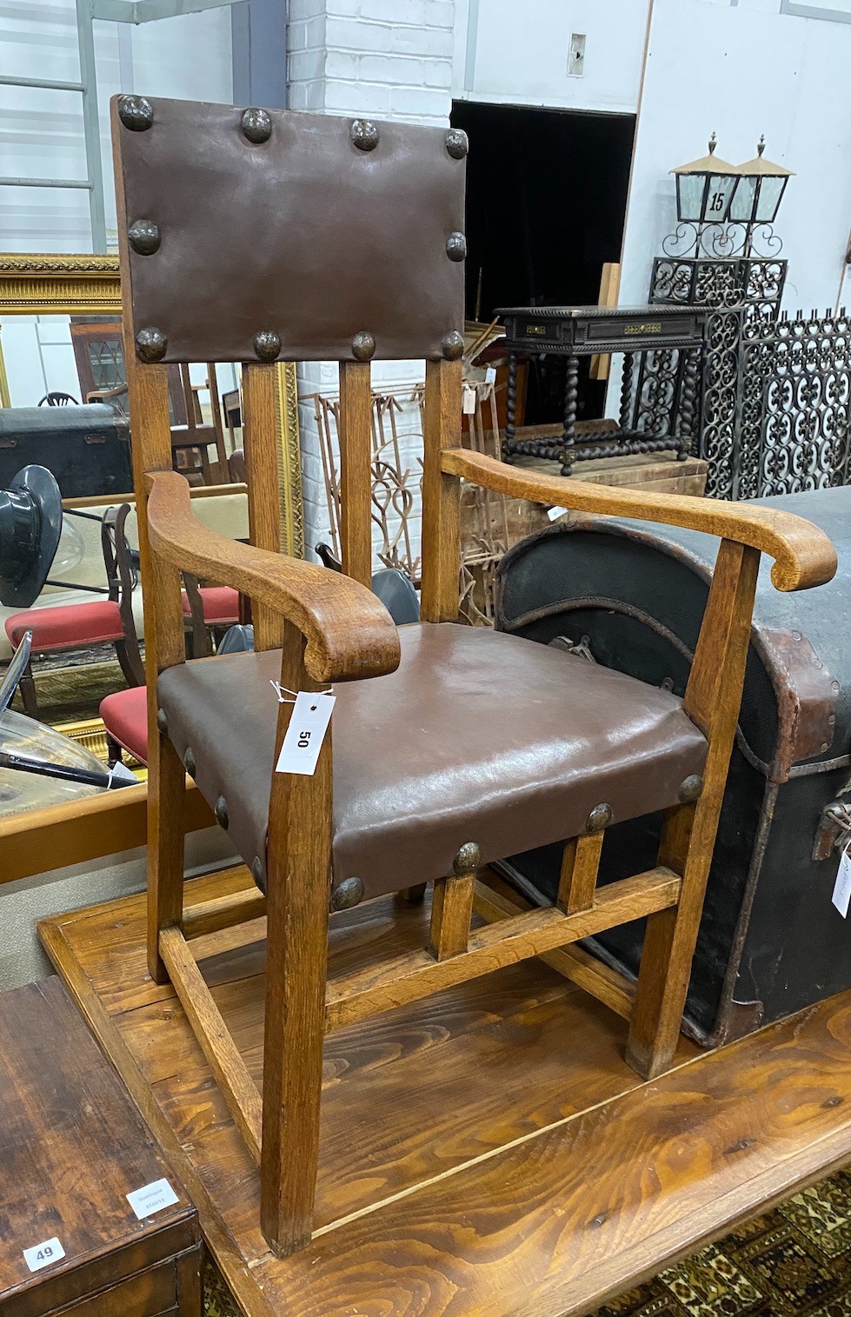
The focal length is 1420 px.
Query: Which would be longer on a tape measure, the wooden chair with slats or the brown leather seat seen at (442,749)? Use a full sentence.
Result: Between the brown leather seat seen at (442,749) and the wooden chair with slats, the bigger item is the wooden chair with slats.
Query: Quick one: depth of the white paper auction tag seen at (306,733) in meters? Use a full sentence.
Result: From where the picture was taken, the white paper auction tag seen at (306,733) is about 1.30 meters away.
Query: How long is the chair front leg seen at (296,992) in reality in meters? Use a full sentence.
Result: The estimate for the length of the chair front leg seen at (296,992) is 0.61 meters.
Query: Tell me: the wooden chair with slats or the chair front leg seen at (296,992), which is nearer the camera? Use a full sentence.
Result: Between the wooden chair with slats and the chair front leg seen at (296,992), the lens is nearest to the chair front leg.
